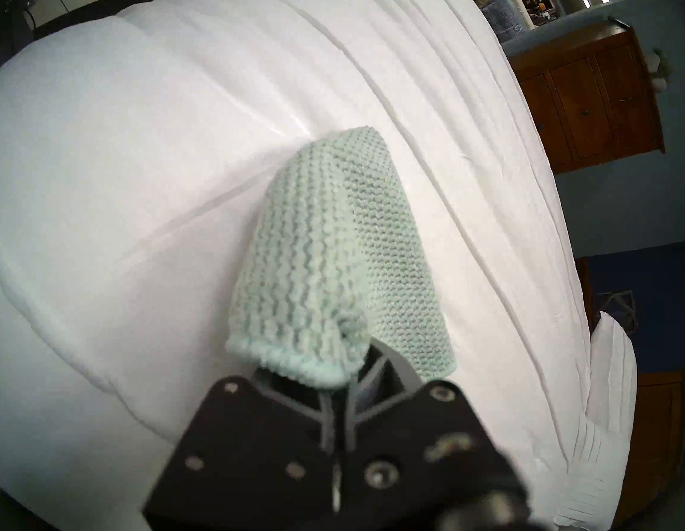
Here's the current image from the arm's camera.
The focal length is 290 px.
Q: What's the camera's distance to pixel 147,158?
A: 9.6 cm
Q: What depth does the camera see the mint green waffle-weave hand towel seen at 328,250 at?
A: 9.2 cm
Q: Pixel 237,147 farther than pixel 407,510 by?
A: 7.5 cm
